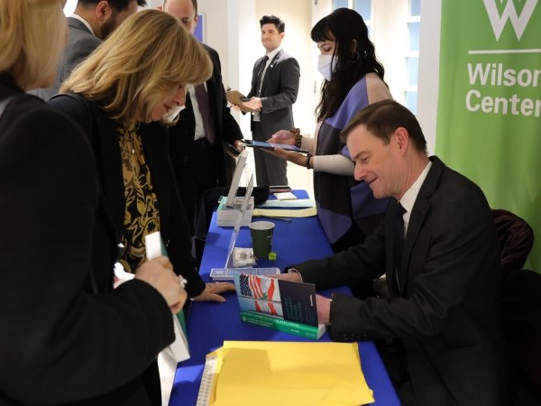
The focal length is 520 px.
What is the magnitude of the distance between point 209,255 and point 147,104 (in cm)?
78

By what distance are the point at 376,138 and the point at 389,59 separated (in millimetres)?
5793

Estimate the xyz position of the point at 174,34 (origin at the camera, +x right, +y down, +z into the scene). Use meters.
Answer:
(-0.25, -0.44, 1.36)

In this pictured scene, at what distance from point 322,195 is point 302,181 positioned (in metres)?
4.27

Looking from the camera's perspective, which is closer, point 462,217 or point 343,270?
point 462,217

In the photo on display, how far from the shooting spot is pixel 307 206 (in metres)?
2.78

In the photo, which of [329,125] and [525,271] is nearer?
[525,271]

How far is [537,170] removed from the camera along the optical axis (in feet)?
6.89

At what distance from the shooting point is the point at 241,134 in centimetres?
350

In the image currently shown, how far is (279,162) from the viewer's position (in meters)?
5.32

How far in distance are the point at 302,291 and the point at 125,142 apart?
2.14 feet

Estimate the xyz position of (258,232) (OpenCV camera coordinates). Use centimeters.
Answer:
(-4, 11, 190)

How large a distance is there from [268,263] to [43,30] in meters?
1.36

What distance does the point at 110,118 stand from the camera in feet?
4.46

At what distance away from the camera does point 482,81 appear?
2.41 meters

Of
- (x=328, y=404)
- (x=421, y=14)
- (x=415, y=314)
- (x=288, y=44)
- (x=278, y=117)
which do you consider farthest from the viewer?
(x=288, y=44)

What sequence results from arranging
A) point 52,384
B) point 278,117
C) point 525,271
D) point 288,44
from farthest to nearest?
point 288,44 > point 278,117 > point 525,271 > point 52,384

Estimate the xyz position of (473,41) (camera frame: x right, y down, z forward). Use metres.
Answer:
(0.95, -0.75, 2.46)

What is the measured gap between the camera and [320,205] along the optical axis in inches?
98.0

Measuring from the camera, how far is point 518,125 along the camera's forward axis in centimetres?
219

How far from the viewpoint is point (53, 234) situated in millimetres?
578

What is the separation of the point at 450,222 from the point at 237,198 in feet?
4.67
